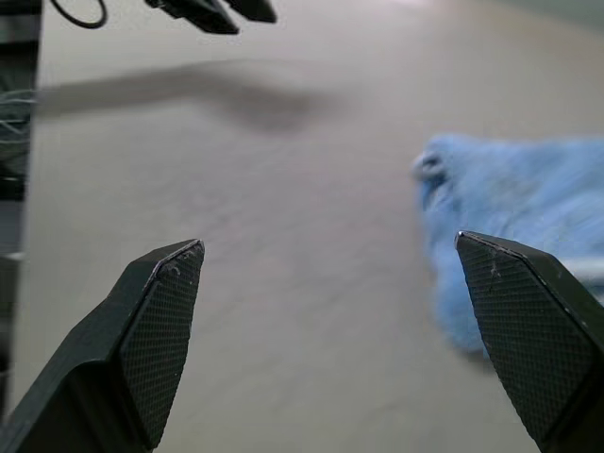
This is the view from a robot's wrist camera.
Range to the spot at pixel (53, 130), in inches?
10.8

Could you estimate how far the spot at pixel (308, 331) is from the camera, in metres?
0.162

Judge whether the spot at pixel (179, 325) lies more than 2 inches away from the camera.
Yep

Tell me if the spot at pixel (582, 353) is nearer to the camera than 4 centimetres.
Nope

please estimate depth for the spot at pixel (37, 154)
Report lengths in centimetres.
25.4

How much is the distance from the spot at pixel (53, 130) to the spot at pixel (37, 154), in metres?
0.030

